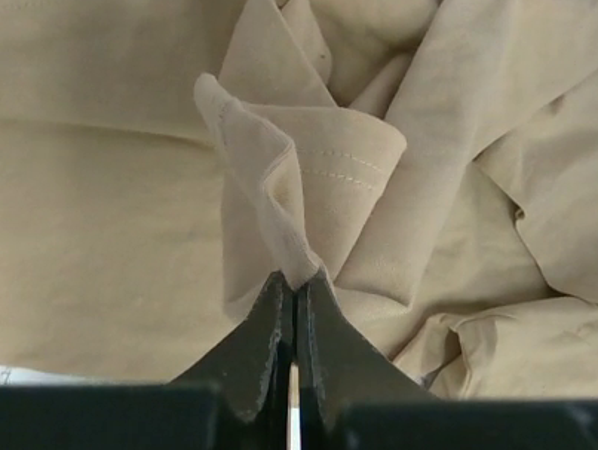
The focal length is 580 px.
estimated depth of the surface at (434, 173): 23.6 centimeters.
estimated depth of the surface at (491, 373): 37.0 centimeters.
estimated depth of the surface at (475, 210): 32.8 centimeters.
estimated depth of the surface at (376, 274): 20.5 centimeters.
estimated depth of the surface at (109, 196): 23.9 centimeters.
